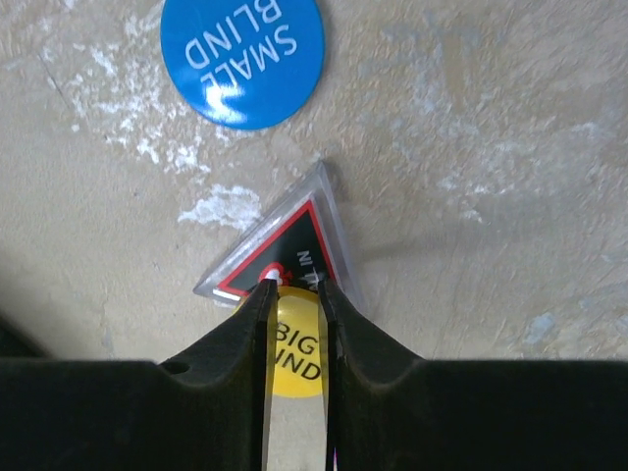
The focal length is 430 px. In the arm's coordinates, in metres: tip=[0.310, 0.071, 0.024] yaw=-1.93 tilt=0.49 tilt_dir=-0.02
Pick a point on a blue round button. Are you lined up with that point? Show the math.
Blue round button: at (240, 44)
Spot straight below the gripper: (301, 275)
Gap right in the image ≈ -0.017 m
Gap up in the image ≈ 0.078 m
Image right, in the arm's axes = (cos(yaw), sin(yaw)) = (cos(-1.93), sin(-1.93)) = (-0.352, -0.936)
Image up, in the arm's axes = (-sin(yaw), cos(yaw)) = (0.936, -0.352)
Move = gap right · image right + gap up · image up = -0.017 · (-0.352, -0.936) + 0.078 · (0.936, -0.352) = (0.079, -0.012) m
New position = tip + move = (0.310, 0.071) + (0.079, -0.012) = (0.389, 0.059) m
Length of the move = √(0.079² + (-0.012)²) = 0.080 m
Lined up (within 0.02 m)? 0.080 ≥ 0.02, so no
